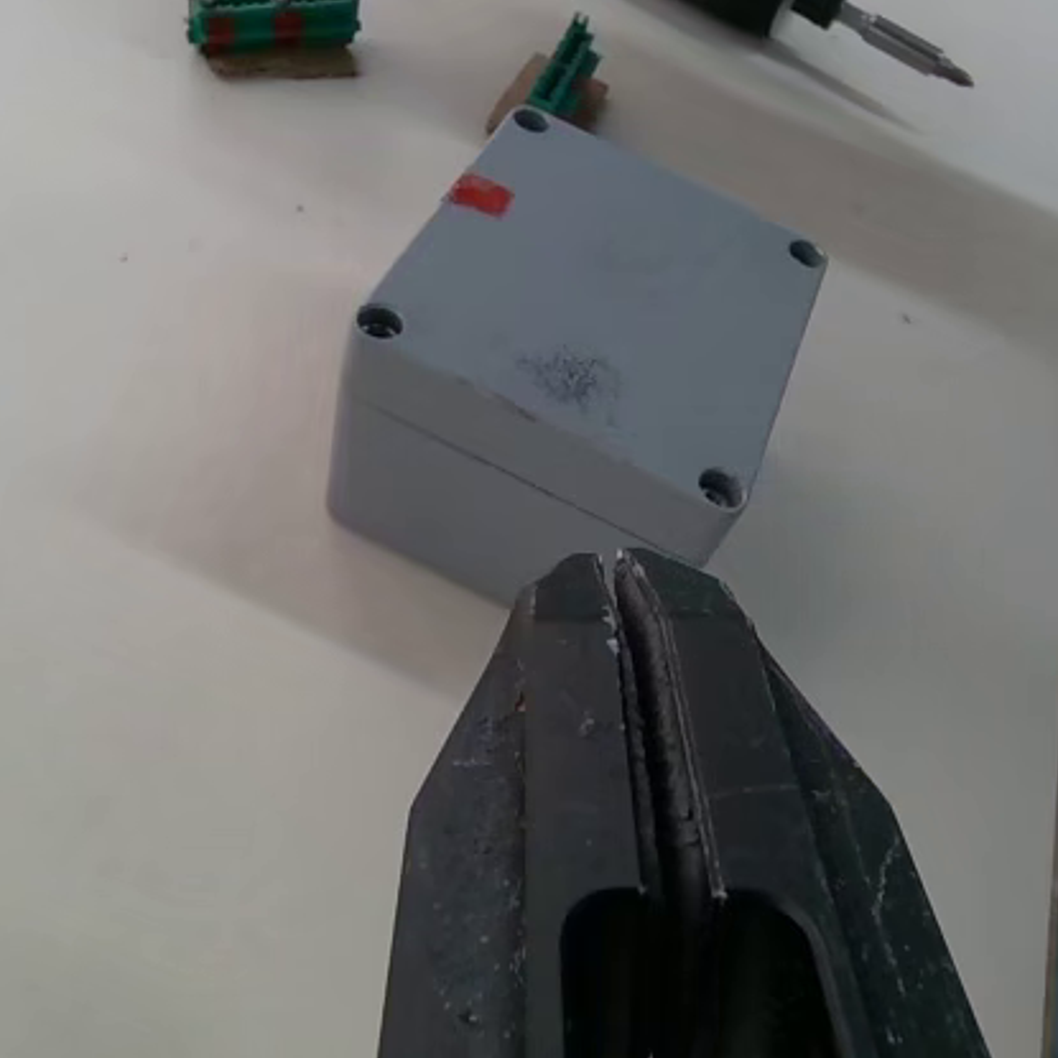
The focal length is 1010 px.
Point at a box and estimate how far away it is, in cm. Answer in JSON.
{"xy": [569, 360], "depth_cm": 17.7}
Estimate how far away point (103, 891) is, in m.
0.17
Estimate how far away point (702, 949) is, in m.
0.06
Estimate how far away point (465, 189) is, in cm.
19.7
